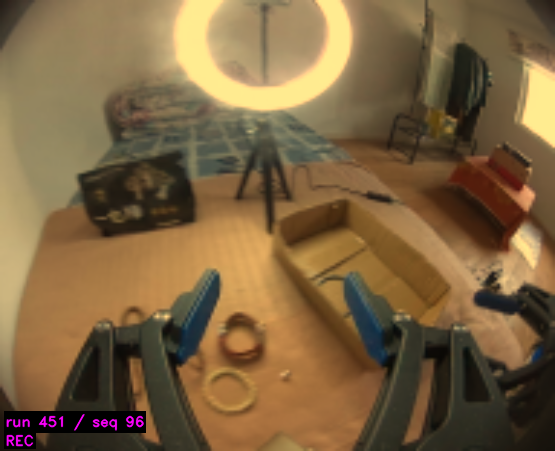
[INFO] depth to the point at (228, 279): 32.4 centimeters
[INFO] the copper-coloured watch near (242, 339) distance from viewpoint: 25.3 centimeters
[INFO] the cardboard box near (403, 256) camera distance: 31.8 centimeters
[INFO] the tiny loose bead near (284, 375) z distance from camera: 21.8 centimeters
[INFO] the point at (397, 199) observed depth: 53.3 centimeters
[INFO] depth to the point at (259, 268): 34.4 centimeters
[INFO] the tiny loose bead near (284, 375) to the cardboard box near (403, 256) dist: 25.8 centimeters
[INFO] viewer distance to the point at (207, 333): 25.3 centimeters
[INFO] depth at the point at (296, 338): 25.8 centimeters
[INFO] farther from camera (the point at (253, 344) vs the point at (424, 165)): the point at (424, 165)
